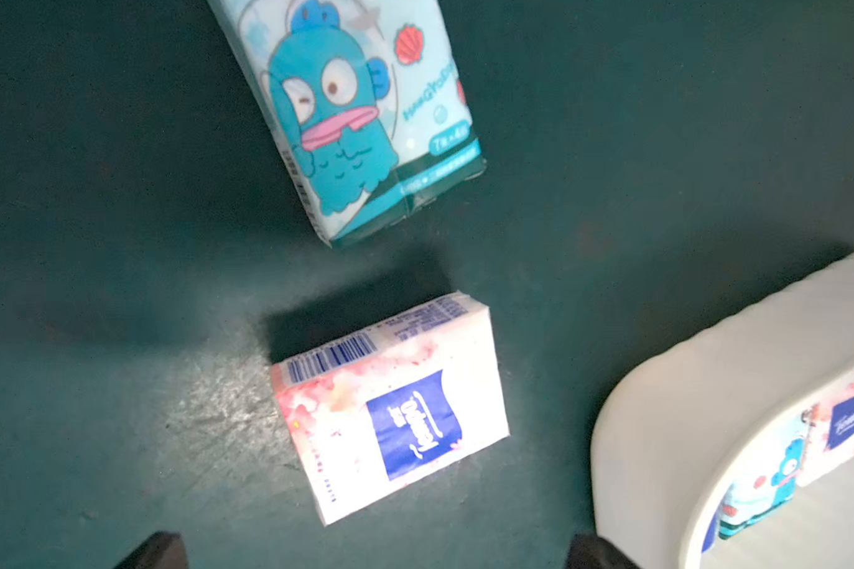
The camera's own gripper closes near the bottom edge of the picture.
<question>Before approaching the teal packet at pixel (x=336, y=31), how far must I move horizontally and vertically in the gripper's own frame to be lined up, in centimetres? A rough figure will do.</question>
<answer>1 left, then 10 up</answer>
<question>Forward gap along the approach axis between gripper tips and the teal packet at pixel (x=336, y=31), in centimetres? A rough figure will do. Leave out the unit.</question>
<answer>5</answer>
